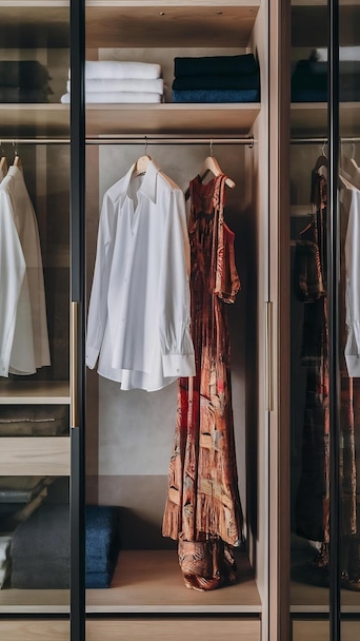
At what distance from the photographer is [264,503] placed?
2276 millimetres

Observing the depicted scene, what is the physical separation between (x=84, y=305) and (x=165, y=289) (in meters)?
0.37

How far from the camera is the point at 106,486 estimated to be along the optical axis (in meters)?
2.86

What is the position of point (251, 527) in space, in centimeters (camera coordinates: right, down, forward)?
(26, 76, 268)

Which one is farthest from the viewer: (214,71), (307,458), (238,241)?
(238,241)

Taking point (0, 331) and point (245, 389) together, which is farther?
point (245, 389)

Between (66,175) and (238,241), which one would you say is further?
(238,241)

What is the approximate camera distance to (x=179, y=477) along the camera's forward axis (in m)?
2.49

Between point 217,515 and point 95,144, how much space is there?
55.9 inches

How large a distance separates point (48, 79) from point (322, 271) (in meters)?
0.99

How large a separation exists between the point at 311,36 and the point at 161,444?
5.50ft

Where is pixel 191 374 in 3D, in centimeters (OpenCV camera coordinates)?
(4, 17, 233)

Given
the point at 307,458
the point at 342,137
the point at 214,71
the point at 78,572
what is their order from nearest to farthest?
the point at 342,137
the point at 307,458
the point at 78,572
the point at 214,71

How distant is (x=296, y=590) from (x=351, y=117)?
116 cm

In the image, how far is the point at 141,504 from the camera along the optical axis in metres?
2.86

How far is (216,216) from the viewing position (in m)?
2.43

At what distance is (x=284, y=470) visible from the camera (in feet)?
6.63

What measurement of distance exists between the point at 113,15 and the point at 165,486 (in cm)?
173

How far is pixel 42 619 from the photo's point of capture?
2060 millimetres

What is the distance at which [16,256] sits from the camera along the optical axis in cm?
203

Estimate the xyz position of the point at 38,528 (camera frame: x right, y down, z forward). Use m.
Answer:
(-0.40, 0.58, 2.05)

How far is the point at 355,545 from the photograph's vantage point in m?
1.31

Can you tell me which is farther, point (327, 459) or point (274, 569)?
point (274, 569)
